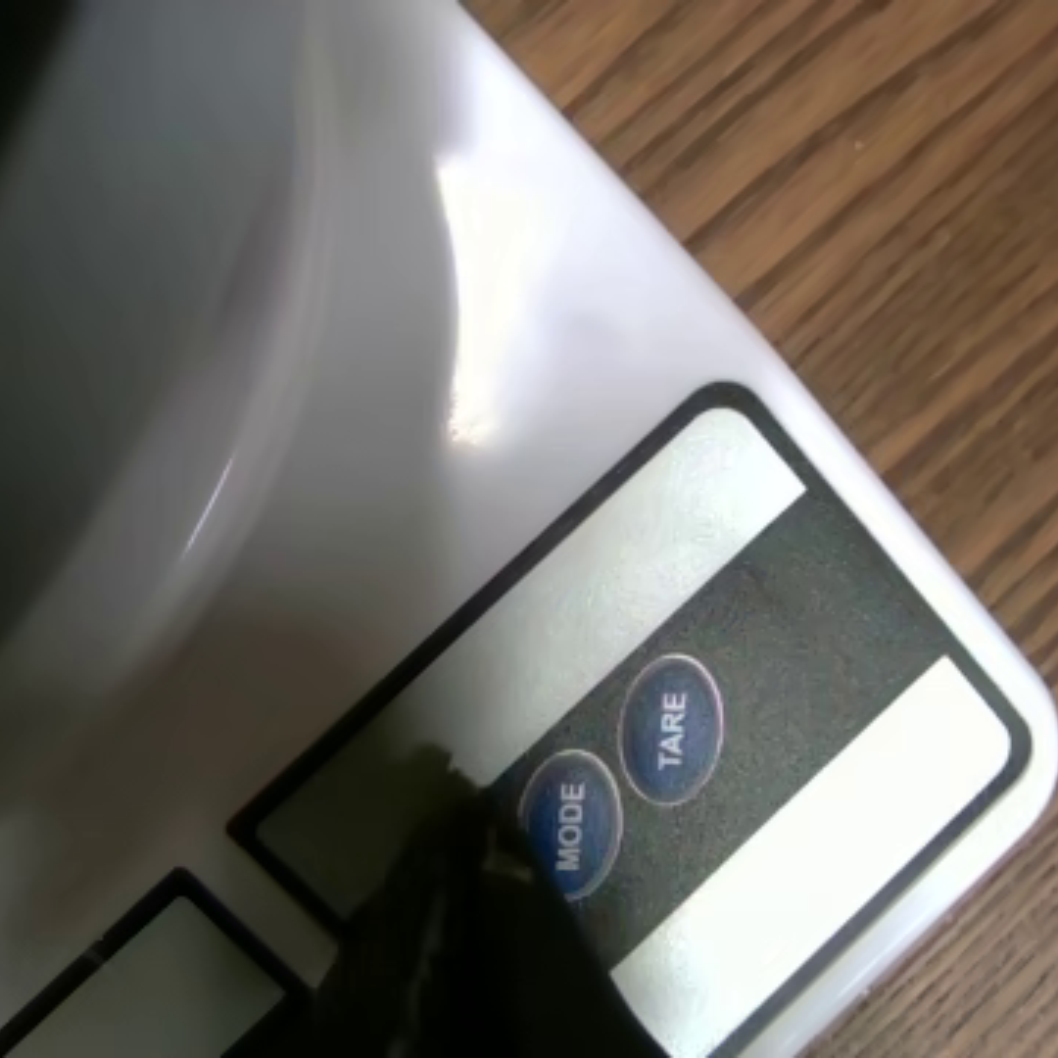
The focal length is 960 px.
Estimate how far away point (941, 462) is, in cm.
12.0
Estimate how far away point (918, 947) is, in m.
0.12
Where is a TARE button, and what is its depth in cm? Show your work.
Position in the image: (674, 724)
Edges: (673, 656), (673, 806)
Size in pixels = 806 - 656 = 150 px
Physical size ~ 1.6 cm
Depth = focal length * physical size / size in pixels = 960 * 1.6 / 150 = 10.2 cm
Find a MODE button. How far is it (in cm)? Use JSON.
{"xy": [571, 818], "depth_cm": 9.9}
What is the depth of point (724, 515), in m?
0.10
